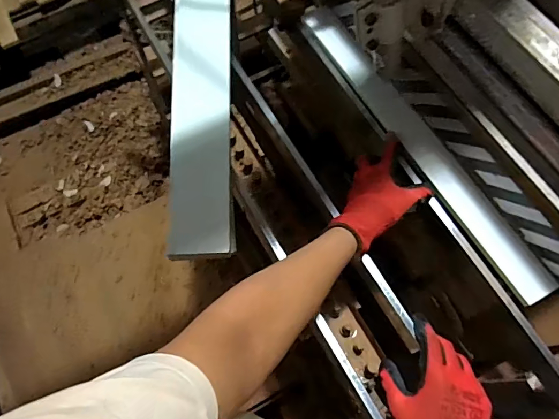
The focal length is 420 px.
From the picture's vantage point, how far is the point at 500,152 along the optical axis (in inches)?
21.77

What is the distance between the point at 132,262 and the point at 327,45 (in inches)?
31.41

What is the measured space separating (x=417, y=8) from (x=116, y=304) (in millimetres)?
988

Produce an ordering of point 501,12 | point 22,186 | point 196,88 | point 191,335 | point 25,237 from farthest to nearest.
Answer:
point 22,186, point 25,237, point 196,88, point 501,12, point 191,335

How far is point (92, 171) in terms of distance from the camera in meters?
1.479

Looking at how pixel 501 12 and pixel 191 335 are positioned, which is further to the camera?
pixel 501 12

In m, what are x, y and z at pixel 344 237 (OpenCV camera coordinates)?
(0.074, 0.034, 0.490)

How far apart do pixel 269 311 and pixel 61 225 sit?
1223mm

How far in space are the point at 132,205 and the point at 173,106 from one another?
0.863 m

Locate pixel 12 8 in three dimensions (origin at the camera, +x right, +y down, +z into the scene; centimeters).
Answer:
(-90.6, -67.7, 141.2)

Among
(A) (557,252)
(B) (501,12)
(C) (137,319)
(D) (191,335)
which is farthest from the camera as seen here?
(C) (137,319)

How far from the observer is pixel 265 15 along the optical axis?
3.581ft

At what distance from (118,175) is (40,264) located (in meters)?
0.409

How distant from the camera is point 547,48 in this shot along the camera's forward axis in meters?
0.414

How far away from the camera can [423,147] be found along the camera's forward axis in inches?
24.37

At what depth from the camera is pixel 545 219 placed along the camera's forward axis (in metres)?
0.528

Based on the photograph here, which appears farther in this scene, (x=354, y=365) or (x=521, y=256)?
(x=354, y=365)

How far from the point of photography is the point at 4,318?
107.3 cm

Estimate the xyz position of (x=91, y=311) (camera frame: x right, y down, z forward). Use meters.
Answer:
(-0.511, 0.278, 1.104)

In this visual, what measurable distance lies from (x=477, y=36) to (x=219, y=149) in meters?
0.320

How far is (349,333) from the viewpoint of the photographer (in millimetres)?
629

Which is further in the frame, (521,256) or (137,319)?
(137,319)

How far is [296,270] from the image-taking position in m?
0.425
